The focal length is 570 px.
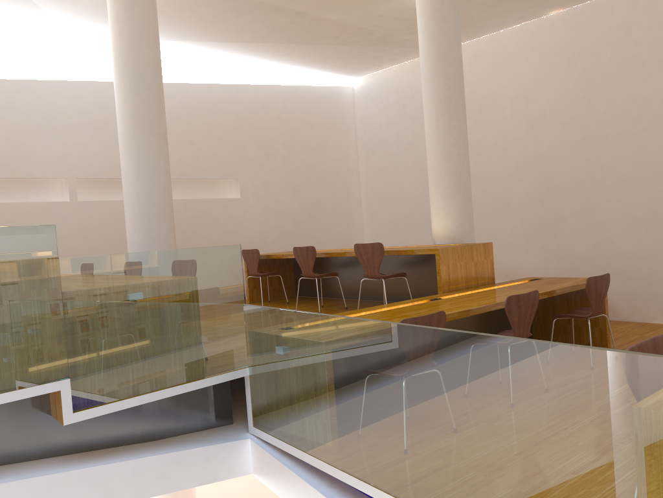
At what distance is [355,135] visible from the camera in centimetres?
921

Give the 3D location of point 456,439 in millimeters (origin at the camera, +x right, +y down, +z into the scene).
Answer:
(474, 725, 2183)

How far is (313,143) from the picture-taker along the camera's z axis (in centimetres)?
865

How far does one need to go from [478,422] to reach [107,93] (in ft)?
20.1

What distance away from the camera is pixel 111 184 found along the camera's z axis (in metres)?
6.94

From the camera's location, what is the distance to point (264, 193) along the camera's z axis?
807cm

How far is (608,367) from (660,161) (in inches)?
197

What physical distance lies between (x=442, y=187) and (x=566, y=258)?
1.97m

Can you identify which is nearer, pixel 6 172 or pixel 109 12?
pixel 109 12

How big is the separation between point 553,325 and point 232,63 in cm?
554

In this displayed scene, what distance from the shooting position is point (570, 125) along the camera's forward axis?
255 inches

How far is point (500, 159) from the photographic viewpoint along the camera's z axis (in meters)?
7.22

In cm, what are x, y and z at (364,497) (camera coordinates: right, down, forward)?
(17, 124, 288)

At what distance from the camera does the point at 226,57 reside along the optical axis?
7.59 meters

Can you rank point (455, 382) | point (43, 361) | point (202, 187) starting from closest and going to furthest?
point (455, 382) → point (43, 361) → point (202, 187)

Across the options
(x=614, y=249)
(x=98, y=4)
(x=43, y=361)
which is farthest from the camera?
(x=614, y=249)

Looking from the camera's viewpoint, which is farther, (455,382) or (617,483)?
(455,382)

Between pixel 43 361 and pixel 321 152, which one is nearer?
pixel 43 361

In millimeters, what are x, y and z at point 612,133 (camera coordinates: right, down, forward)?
(3002, -1229, 6141)

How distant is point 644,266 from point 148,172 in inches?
198

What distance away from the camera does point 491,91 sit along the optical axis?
724 centimetres

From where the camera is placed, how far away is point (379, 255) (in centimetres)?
508

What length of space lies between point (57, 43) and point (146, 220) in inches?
115
